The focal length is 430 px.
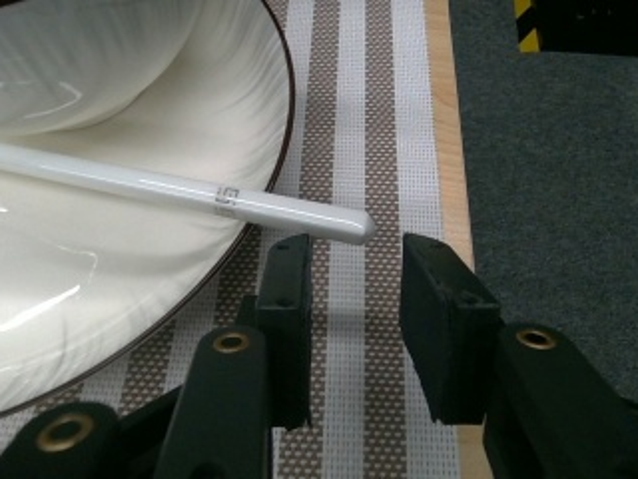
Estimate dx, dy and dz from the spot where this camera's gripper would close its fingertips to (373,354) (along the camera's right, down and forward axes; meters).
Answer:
(0.007, 0.027, 0.016)

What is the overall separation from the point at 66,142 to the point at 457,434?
15.4cm

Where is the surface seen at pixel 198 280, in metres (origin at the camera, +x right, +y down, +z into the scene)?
(-0.029, 0.010, 0.103)

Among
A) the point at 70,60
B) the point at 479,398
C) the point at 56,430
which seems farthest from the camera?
the point at 70,60

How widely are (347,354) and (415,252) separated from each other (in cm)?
5.0

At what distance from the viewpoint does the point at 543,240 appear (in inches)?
33.56

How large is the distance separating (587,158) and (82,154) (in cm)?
103.6

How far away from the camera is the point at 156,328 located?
0.324ft

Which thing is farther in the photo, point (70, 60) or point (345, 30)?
point (345, 30)

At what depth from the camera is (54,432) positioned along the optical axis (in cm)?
5.3

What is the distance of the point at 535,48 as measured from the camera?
105.6cm

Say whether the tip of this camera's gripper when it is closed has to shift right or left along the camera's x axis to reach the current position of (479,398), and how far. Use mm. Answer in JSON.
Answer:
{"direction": "right", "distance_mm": 19}

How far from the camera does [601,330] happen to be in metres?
0.779

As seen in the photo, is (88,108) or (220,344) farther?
(88,108)

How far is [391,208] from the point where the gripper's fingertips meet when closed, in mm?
43

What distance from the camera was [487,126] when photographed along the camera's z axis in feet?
3.169

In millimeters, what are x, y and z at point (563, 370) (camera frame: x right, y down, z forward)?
(35, 19, 61)

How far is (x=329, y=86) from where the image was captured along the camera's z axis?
6.71 inches

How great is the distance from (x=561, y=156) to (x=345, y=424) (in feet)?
3.249

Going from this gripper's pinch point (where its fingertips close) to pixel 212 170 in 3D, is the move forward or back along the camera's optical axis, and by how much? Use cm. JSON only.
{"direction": "forward", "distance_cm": 3.1}

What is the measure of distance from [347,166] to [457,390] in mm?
97

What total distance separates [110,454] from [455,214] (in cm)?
12.5

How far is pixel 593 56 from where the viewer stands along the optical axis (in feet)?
3.465

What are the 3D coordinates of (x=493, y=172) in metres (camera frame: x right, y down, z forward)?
(0.370, -0.142, 0.916)

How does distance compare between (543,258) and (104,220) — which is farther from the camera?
(543,258)

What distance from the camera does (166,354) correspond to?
0.415 feet

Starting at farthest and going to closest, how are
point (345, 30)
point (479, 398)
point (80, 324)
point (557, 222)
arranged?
point (557, 222), point (345, 30), point (80, 324), point (479, 398)
